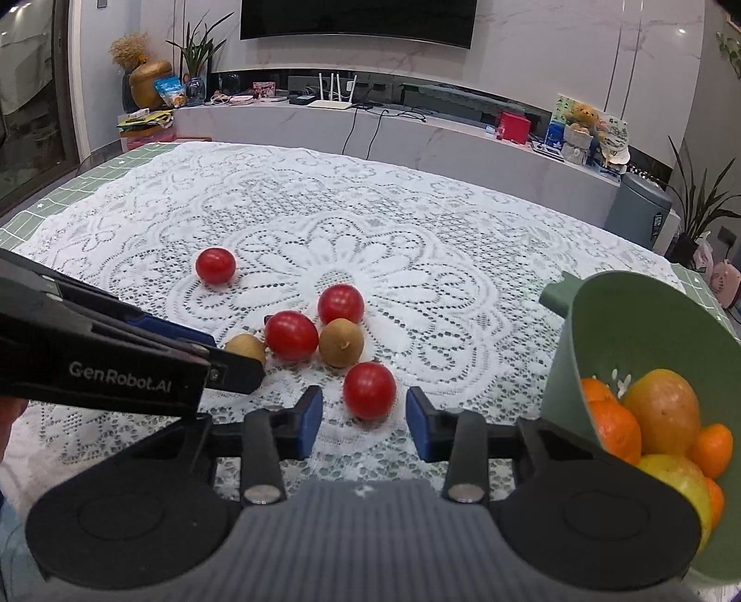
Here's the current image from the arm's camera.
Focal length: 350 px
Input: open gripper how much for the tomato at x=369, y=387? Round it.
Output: 0.03 metres
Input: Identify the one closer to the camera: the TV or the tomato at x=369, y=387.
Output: the tomato
